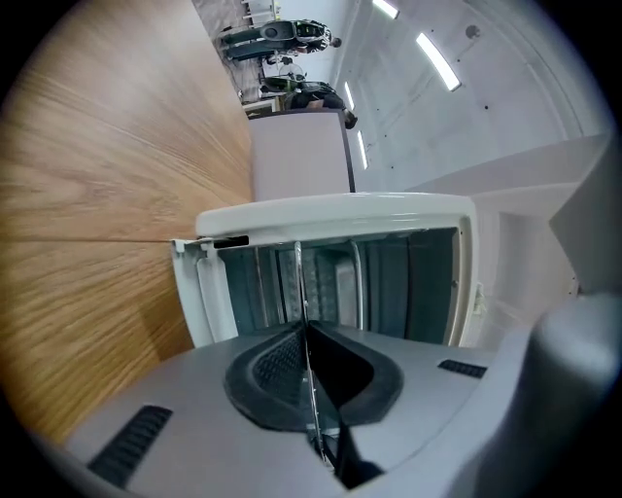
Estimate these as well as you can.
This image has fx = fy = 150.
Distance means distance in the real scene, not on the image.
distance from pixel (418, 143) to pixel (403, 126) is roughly 66.6 cm
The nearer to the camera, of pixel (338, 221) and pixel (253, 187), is pixel (338, 221).
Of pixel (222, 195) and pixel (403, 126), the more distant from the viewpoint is pixel (403, 126).
